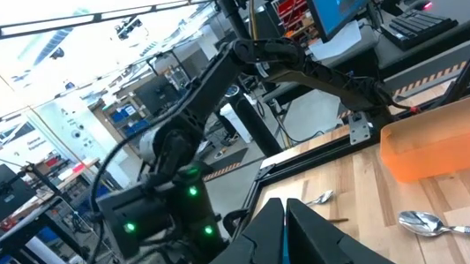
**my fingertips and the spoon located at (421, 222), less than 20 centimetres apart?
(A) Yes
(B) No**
B

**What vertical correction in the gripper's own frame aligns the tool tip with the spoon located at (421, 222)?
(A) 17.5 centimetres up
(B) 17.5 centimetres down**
B

